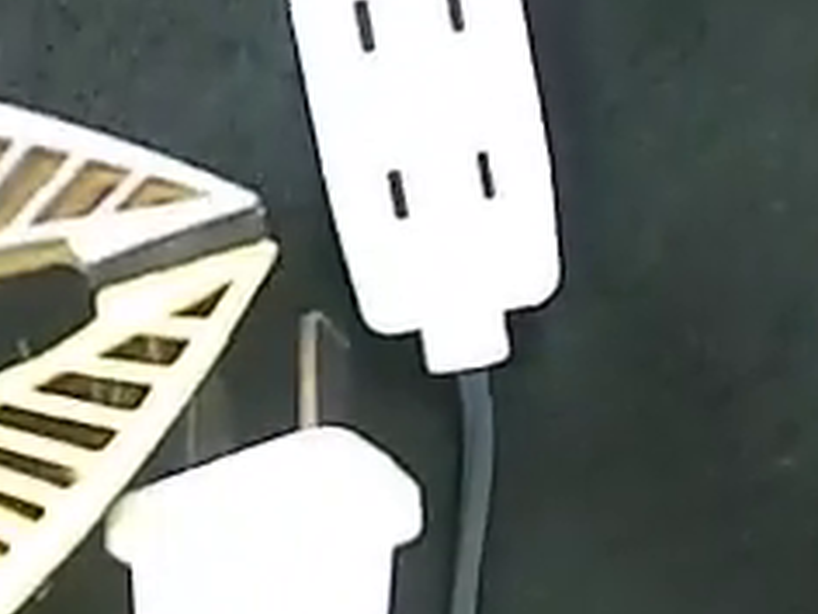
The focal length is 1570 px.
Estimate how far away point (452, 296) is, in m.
0.211
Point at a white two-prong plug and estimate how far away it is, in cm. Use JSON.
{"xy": [261, 553], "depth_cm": 12.8}
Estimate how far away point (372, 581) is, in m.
0.130
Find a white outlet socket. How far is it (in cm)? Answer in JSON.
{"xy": [431, 109], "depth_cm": 20.5}
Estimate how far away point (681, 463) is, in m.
0.240
